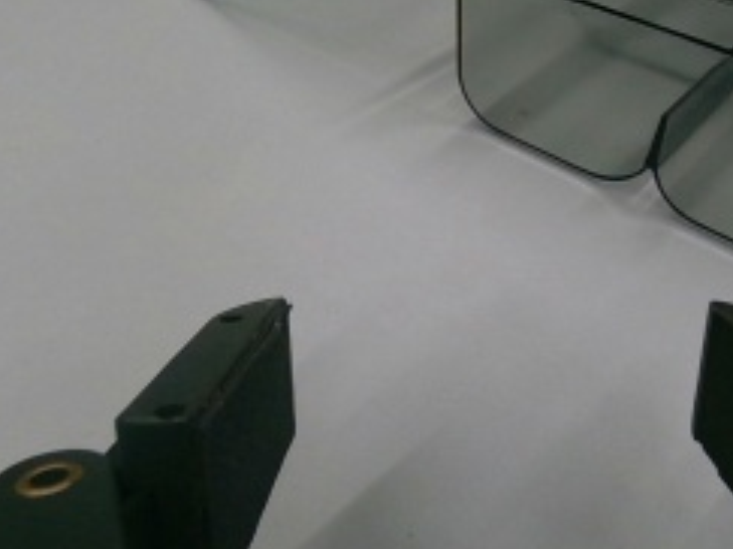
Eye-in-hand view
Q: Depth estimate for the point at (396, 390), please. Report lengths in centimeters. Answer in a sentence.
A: The point at (396, 390) appears at a camera distance of 13.1cm.
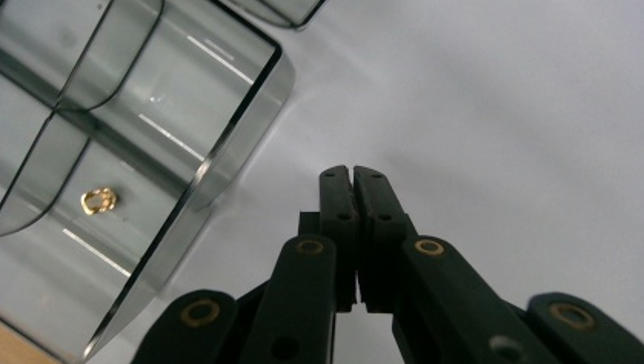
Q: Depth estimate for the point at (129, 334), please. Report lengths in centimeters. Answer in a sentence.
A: The point at (129, 334) appears at a camera distance of 15.4cm.
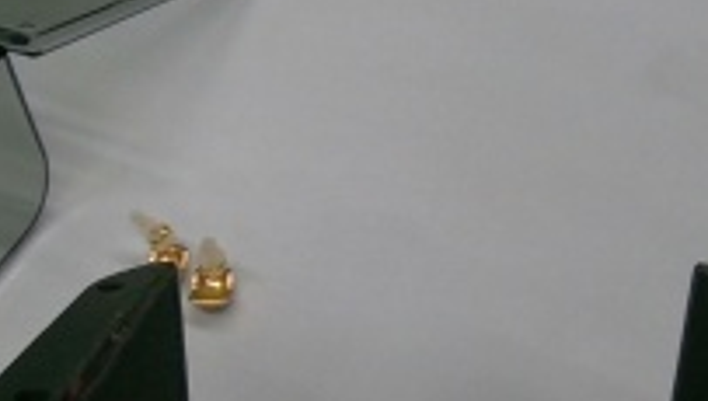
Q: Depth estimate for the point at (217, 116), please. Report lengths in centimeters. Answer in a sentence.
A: The point at (217, 116) appears at a camera distance of 21.7cm.
